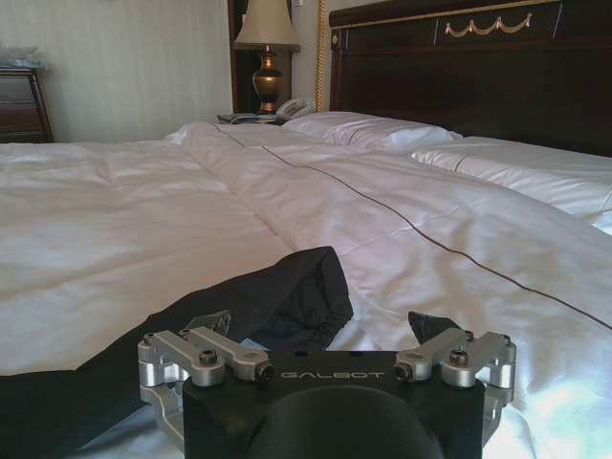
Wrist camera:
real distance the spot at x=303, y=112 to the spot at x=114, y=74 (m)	1.94
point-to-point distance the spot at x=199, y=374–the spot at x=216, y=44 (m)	3.93
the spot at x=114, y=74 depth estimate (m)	3.19
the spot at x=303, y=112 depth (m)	2.31
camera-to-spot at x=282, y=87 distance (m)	2.59
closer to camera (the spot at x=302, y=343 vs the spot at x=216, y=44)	spot at x=302, y=343
